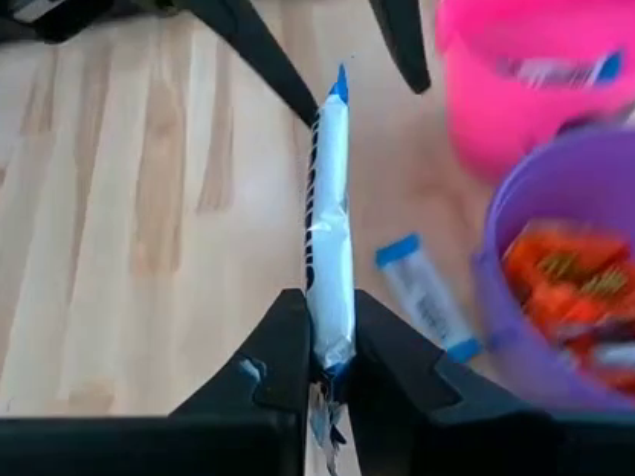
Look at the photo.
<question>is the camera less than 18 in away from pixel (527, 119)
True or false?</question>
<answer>true</answer>
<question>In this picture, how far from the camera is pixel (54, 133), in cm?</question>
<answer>46.8 cm</answer>
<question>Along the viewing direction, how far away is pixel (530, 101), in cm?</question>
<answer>28.8 cm</answer>
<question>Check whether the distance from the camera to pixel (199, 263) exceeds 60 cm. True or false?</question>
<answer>false</answer>
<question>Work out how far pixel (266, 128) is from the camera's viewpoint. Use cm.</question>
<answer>43.8 cm</answer>
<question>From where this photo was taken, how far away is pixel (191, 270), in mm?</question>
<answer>372 mm</answer>
